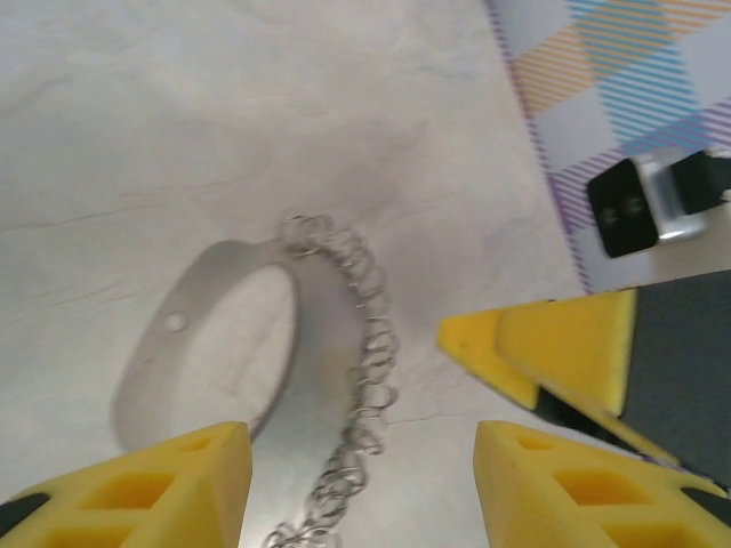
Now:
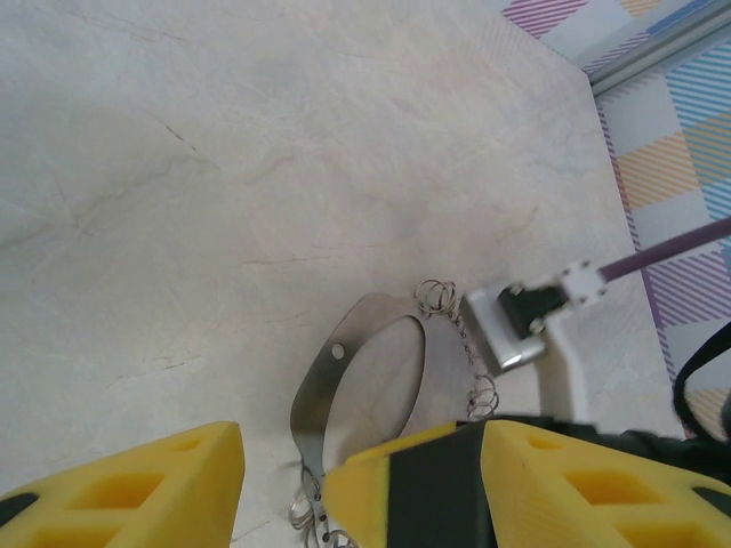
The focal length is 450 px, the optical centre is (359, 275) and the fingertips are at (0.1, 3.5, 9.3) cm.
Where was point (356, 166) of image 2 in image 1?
[176, 84]
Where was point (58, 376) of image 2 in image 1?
out of view
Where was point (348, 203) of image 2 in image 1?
[169, 134]
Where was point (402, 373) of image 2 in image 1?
[274, 333]
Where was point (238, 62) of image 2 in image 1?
out of view
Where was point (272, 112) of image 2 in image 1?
[27, 14]
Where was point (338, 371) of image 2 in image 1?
[177, 348]
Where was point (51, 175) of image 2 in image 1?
out of view
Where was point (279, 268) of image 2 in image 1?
[68, 230]
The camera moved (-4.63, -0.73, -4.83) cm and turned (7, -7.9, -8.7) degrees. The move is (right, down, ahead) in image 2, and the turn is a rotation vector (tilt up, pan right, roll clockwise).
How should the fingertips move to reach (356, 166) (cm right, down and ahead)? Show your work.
Match in image 1: (176, 84)
Lens distortion: small
Without the rotation = (176, 84) rotated by (-7, 7.9, 8.7) degrees = (275, 133)
Shift in x = 275 - 356 = -81 px
Pixels from centre = 275 - 359 = -84 px
Depth = (focal length × move right - pixels from centre × move ahead) / shift = (450 × (-4.63) - (-84) × (-4.83)) / (-81) = (-2083.5 - 405.72) / (-81) = -2489.22 / (-81) = 30.7 cm
Right of the camera = (x - centre x) × depth / focal length = (356 - 359) × 30.7 / 450 = -0.2 cm
Down from the camera = (y - centre y) × depth / focal length = (166 - 275) × 30.7 / 450 = -7.4 cm
From the fingertips = (right, down, depth) - fingertips = (-0.2, -7.4, 30.7) - (0.1, 3.5, 9.3) = (-0.3, -10.9, 21.4) cm
Between the fingers? no
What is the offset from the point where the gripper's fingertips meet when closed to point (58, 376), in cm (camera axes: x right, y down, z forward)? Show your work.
Match in image 1: out of view, so can't triangulate
Depth ≈ 17.0 cm
Right of the camera ≈ -11.5 cm
Down from the camera ≈ 3.9 cm
From the fingertips = (right, down, depth) - fingertips = (-11.5, 3.9, 17.0) - (0.1, 3.5, 9.3) = (-11.6, 0.4, 7.7) cm
Between the fingers? no
